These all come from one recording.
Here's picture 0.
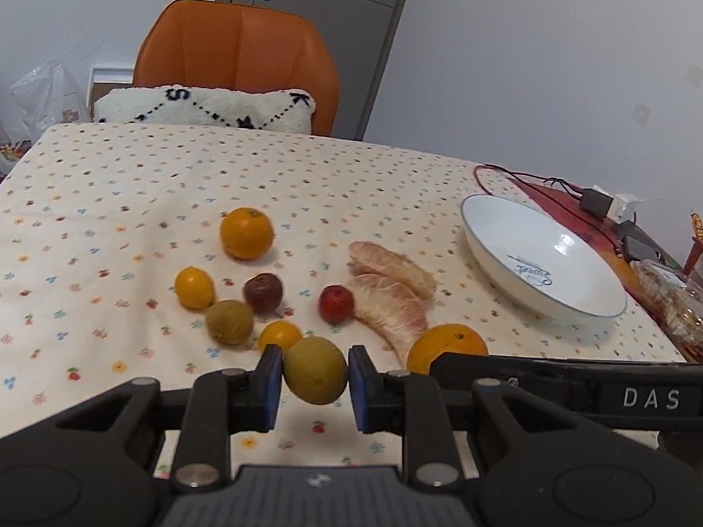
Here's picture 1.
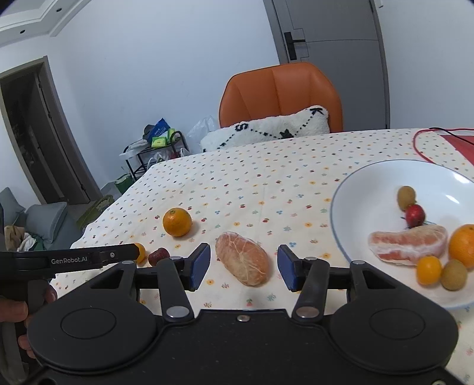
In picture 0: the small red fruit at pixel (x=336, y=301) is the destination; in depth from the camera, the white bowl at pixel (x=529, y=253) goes closer
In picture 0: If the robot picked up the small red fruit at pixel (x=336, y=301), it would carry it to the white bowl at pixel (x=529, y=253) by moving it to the right in the frame.
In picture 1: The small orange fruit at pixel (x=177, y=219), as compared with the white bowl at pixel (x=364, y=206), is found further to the left in the image.
